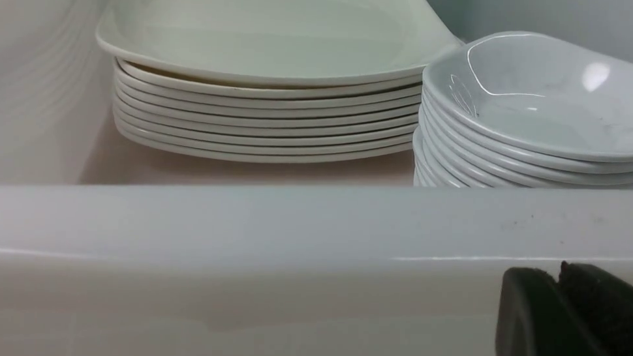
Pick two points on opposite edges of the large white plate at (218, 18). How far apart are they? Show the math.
True span ≈ 24.8 cm
Edge pixels: (105, 10), (447, 28)
Span in the image = √((447 − 105)² + (28 − 10)²) = 342 px
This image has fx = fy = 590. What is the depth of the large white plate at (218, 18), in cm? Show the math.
Depth = focal length × true span ÷ span in the image = 590 × 24.8 ÷ 342 = 42.8 cm
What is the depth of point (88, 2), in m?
0.420
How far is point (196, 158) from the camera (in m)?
0.400
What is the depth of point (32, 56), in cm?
32.7
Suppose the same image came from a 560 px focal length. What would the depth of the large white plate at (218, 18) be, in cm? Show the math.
Depth = focal length × true span ÷ span in the image = 560 × 24.8 ÷ 342 = 40.6 cm
